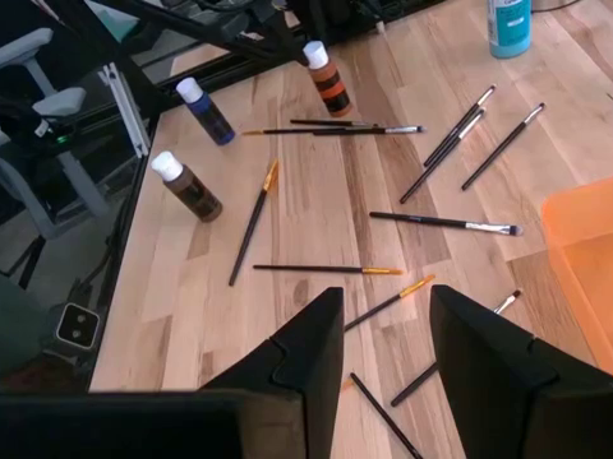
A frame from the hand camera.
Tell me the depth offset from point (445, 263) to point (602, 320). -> About -3.2 inches.
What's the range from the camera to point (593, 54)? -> About 17.4 inches.
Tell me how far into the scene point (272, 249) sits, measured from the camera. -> About 18.6 inches.
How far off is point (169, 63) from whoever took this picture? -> About 34.2 inches.
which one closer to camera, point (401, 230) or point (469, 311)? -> Point (469, 311).
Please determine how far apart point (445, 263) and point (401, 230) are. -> About 2.4 inches.
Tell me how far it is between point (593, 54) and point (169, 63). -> About 29.5 inches.
